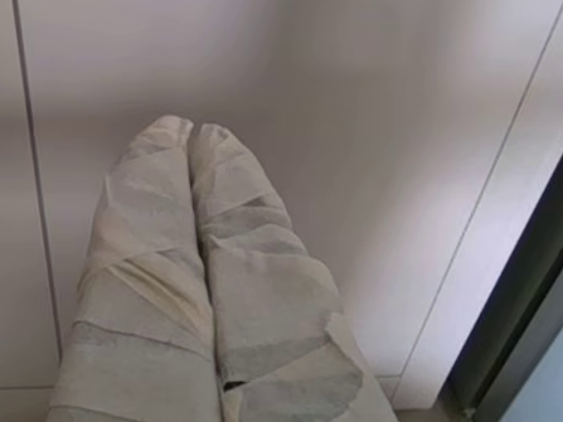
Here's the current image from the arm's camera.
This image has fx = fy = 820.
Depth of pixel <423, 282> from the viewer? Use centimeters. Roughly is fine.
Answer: About 104 cm.
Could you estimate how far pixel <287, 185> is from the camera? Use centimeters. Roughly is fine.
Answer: I'd estimate 85 cm.
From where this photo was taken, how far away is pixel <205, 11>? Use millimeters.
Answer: I'd say 679 mm.
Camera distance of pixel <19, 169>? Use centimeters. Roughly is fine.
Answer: 77 cm from the camera.
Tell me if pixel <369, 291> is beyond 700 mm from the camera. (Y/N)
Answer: Y
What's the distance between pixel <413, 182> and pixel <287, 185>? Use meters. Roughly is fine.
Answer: I get 0.14 m.
